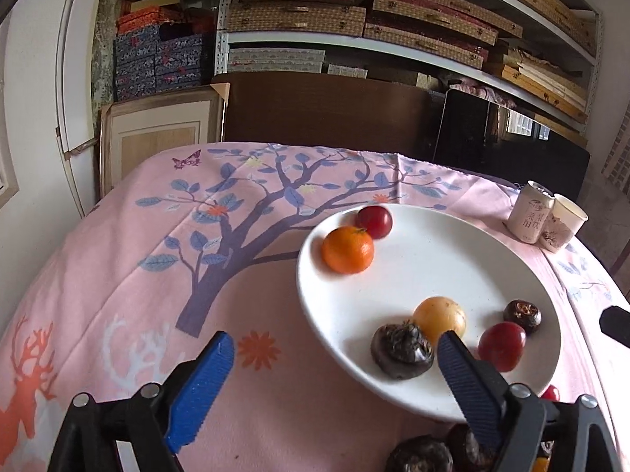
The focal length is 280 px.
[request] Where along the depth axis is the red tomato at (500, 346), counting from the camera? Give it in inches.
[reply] Maybe 6.5in.
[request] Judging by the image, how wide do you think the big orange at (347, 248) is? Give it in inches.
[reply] About 1.8in.
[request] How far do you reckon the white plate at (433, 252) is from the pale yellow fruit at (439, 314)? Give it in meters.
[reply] I get 0.131m.
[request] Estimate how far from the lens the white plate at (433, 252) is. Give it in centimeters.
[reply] I'd estimate 30.2cm.
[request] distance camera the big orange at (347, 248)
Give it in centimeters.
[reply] Depth: 22.7cm.
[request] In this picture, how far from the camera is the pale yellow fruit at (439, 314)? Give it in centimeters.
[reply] It's roughly 18.7cm from the lens.
